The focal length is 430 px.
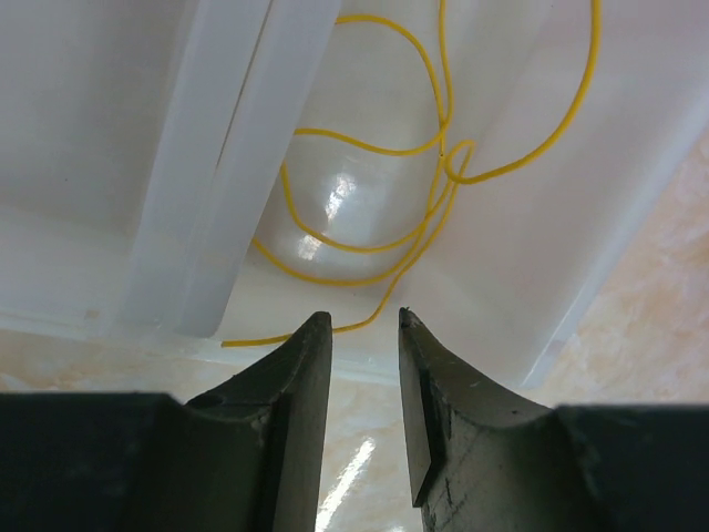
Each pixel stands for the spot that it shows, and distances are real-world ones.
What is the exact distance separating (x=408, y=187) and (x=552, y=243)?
65 mm

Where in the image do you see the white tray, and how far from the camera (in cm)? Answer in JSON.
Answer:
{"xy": [222, 166], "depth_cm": 8.2}

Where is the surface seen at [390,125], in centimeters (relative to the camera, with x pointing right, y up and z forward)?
(1.2, 5.6, 17.1)

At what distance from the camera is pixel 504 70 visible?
7.00 inches

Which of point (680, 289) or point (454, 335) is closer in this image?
point (454, 335)

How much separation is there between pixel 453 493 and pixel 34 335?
166 mm

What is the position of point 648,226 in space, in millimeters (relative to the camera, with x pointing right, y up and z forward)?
(170, 24, 253)

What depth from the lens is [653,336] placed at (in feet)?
0.998

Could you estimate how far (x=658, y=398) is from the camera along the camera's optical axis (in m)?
0.346

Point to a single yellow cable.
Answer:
(442,128)

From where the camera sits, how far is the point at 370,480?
263 mm

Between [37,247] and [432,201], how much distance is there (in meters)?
0.150

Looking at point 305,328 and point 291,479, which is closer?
point 291,479

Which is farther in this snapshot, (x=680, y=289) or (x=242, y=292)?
(x=680, y=289)

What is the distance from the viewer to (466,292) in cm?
17.7

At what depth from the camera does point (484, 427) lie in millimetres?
43

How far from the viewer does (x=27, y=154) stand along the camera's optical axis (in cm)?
13.4

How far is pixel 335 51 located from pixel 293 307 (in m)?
0.101

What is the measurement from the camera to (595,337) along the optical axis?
11.06 inches
